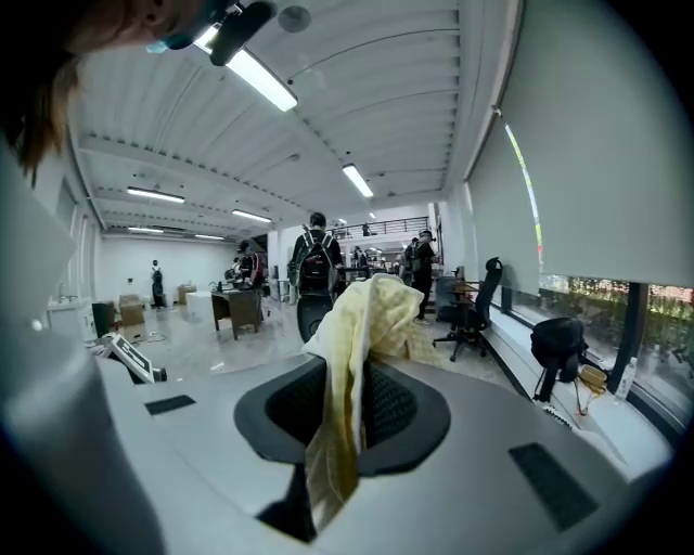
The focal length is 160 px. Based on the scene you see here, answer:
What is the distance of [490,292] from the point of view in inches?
56.64

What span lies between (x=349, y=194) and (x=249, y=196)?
92.61 inches

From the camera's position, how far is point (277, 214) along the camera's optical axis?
14.652 feet

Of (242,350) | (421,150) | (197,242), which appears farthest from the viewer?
(197,242)

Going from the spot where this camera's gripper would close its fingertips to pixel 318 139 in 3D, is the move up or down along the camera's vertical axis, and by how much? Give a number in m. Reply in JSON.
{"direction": "up", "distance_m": 1.892}

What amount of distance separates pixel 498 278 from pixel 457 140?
201.5cm

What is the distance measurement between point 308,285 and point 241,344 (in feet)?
5.484

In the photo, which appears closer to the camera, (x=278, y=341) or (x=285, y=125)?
(x=285, y=125)

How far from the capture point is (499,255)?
1590 millimetres

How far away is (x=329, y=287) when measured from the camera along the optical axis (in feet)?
4.444

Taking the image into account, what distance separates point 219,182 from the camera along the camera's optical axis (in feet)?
7.757

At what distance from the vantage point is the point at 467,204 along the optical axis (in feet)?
8.090

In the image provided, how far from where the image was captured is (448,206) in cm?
337.8

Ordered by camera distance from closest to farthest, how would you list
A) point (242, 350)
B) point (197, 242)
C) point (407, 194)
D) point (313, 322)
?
point (313, 322)
point (242, 350)
point (407, 194)
point (197, 242)

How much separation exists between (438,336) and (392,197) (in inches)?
131.16

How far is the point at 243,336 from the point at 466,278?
3904mm

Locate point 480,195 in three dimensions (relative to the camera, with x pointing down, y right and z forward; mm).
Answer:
(-1136, 1984, 1916)

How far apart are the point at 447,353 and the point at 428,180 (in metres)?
3.326

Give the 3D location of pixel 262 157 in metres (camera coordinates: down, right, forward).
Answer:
(-1.852, -1.370, 2.171)

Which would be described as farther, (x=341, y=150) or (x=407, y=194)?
(x=407, y=194)

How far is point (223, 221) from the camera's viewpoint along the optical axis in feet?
14.311

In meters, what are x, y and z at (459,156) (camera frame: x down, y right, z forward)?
(-1.842, 1.781, 1.997)

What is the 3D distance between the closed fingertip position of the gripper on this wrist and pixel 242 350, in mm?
2452

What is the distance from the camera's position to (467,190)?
2.421m

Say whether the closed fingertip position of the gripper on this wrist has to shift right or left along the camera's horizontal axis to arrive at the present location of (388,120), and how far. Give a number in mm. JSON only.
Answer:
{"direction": "right", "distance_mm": 531}

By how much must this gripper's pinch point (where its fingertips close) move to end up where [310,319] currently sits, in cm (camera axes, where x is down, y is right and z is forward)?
(34.2, -30.1, 121.4)

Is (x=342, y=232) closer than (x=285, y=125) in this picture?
No
